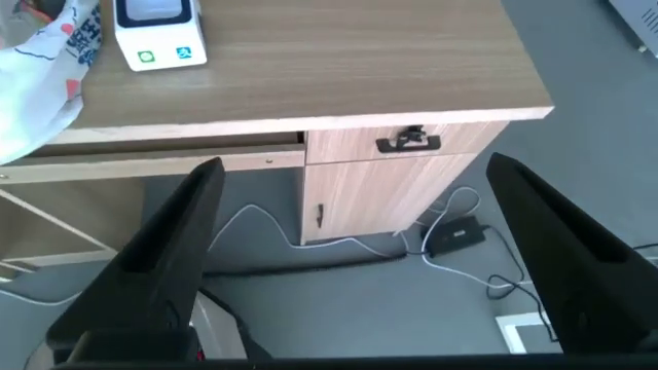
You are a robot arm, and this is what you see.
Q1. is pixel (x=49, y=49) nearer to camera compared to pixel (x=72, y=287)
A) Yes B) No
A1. A

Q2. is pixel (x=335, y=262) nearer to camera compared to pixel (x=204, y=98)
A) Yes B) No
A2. B

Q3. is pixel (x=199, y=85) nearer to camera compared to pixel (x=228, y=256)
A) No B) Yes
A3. B

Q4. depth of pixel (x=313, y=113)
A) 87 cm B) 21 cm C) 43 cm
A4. C

